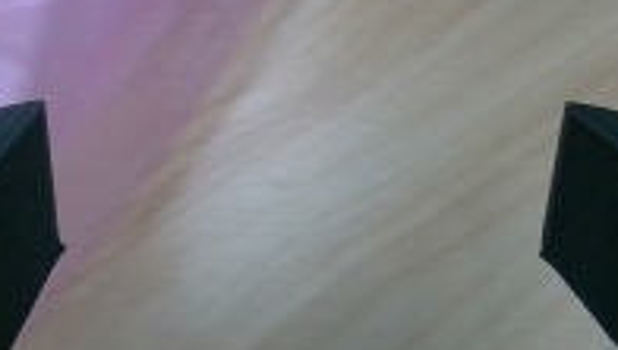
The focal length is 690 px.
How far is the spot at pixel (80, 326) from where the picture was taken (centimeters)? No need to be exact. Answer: 14 cm
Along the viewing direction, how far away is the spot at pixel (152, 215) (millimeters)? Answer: 148 mm
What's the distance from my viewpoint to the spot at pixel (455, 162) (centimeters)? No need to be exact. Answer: 15 cm
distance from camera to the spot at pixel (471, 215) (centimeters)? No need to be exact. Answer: 15 cm
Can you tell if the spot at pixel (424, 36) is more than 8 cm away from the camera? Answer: yes
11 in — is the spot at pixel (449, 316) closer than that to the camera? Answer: yes
